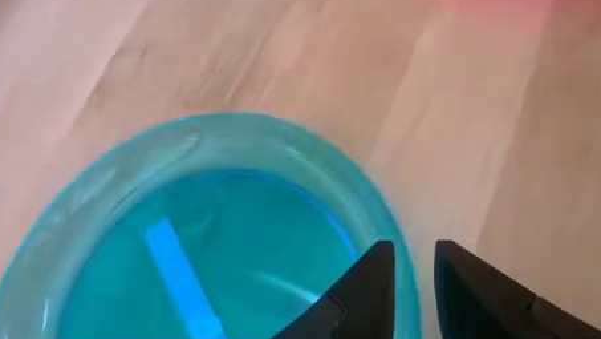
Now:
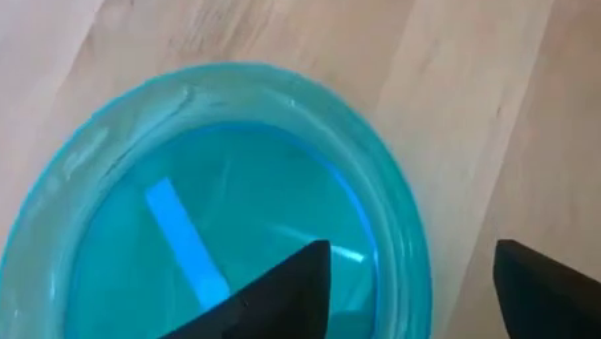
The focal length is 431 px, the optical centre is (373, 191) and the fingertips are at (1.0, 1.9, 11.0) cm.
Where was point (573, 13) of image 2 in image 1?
[551, 77]
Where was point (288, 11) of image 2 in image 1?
[291, 68]
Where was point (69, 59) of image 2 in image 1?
[78, 106]
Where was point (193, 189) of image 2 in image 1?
[191, 231]
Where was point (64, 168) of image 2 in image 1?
[70, 205]
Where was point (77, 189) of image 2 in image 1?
[80, 225]
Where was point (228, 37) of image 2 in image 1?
[233, 90]
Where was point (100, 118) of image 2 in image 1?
[107, 160]
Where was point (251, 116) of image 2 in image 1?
[253, 163]
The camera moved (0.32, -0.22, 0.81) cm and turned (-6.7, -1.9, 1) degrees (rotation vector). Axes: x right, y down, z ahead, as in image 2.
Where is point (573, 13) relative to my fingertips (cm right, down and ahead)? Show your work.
Same point in image 1: (551, 77)
Lens distortion: small
With the camera's turn undone = (551, 77) rotated by (6.7, 1.9, -1) degrees = (573, 15)
Shift in y = 15 - 13 = 2 px, too small to triangulate
Depth by eye ≈ 14.6 cm
Right of the camera = (x - centre x) · depth / focal length = (573 - 373) · 14.6 / 431 = 6.8 cm
Down from the camera = (y - centre y) · depth / focal length = (13 - 191) · 14.6 / 431 = -6.0 cm
From the fingertips = (right, down, depth) - fingertips = (6.8, -6.0, 14.6) - (1.0, 1.9, 11.0) = (5.8, -7.9, 3.6) cm
Would the fingertips close on that exact spot? no
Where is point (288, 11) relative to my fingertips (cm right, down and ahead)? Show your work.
Same point in image 1: (291, 68)
Lens distortion: small
With the camera's turn undone = (291, 68) rotated by (6.7, 1.9, -1) degrees = (300, 14)
Shift in x = 300 - 288 = 12 px
Pixels from centre = 300 - 373 = -73 px
Depth = (focal length · move right - pixels from centre · move ahead) / shift = (431 · 0.32 - (-73) · 0.81) / 12 = (137.92 - (-59.13)) / 12 = 197.05 / 12 = 16.4 cm
Right of the camera = (x - centre x) · depth / focal length = (288 - 373) · 16.4 / 431 = -3.2 cm
Down from the camera = (y - centre y) · depth / focal length = (11 - 191) · 16.4 / 431 = -6.8 cm
From the fingertips = (right, down, depth) - fingertips = (-3.2, -6.8, 16.4) - (1.0, 1.9, 11.0) = (-4.2, -8.7, 5.4) cm
Would the fingertips close on that exact spot? no
